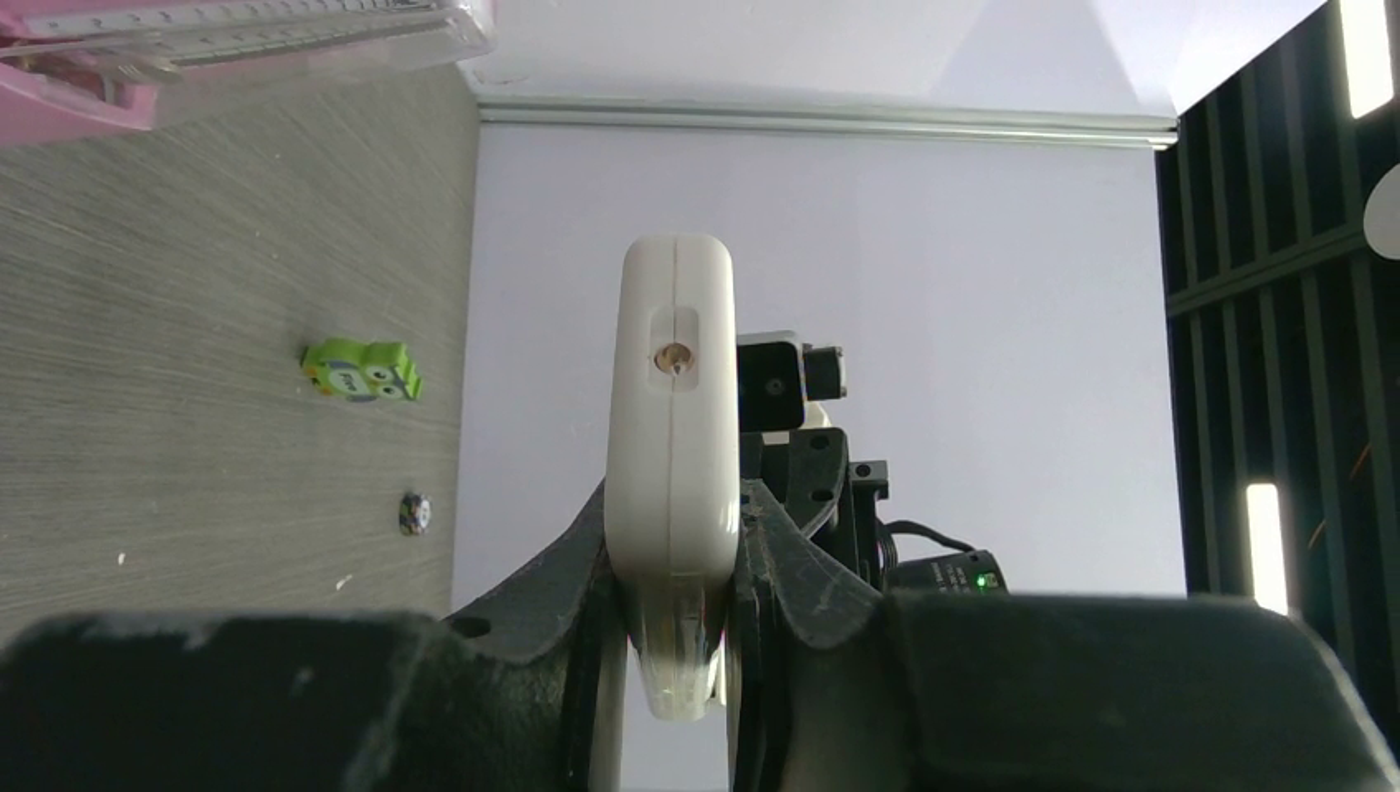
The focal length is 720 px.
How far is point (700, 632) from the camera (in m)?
0.108
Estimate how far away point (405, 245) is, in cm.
66.4
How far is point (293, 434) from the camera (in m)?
0.477
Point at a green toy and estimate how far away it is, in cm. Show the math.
Location: (367, 372)
Opposite edges: (304, 370), (415, 370)
Size in the image = 415 - 304 = 111 px
Actual size ≈ 7.4 cm
Depth = focal length × actual size / size in the image = 720 × 7.4 / 111 = 48.0 cm
